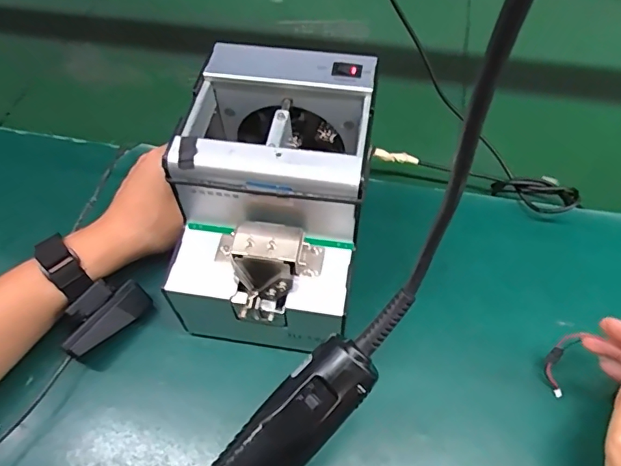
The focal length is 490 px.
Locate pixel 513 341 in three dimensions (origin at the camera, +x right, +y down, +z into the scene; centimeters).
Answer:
(16.1, 8.6, 39.3)

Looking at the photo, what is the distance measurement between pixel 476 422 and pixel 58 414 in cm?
30.7

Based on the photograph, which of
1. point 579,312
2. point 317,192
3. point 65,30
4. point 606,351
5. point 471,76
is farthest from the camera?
point 65,30

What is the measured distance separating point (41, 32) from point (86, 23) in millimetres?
57

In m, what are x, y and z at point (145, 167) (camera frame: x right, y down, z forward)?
(-0.140, -0.055, 0.416)

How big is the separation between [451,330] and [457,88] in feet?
0.94

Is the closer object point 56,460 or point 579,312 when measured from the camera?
point 56,460

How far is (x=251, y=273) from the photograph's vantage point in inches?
13.03

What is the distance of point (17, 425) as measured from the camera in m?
0.35

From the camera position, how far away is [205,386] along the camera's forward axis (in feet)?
1.24

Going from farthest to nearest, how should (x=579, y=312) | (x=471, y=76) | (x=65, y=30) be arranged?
(x=65, y=30)
(x=471, y=76)
(x=579, y=312)

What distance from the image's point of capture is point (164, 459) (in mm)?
354

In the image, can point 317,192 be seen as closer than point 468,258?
Yes

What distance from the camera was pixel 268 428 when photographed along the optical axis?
0.900 ft

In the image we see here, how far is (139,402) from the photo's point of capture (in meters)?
0.37

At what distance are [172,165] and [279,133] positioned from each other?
0.252 feet

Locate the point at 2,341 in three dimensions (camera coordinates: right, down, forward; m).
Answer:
(-0.220, 0.077, 0.351)

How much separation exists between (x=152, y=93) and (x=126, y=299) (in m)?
0.42

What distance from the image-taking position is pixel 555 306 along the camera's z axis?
1.333 ft

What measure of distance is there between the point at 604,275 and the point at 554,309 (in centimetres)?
5.5

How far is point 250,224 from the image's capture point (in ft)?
1.09

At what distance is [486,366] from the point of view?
38.4 cm

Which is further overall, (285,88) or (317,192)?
(285,88)
